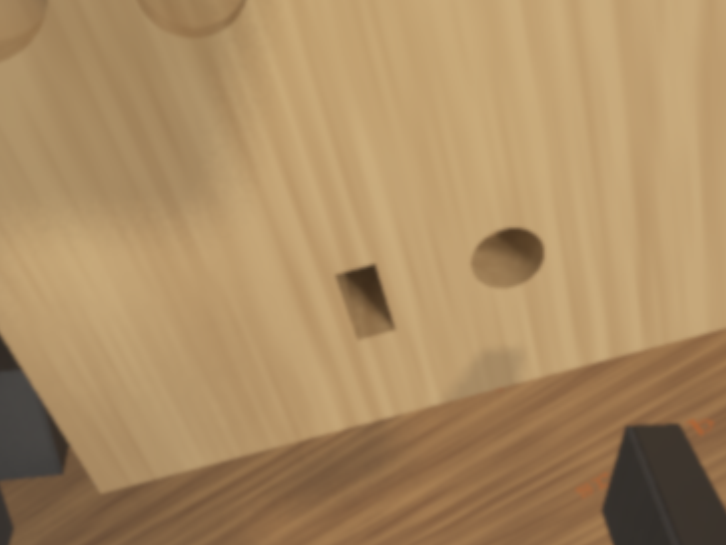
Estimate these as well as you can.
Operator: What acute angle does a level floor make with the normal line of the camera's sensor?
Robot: 52 degrees
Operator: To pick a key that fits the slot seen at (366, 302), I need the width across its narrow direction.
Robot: 0.2 in
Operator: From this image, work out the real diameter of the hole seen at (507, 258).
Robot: 0.4 in
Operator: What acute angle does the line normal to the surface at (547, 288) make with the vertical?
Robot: 0 degrees
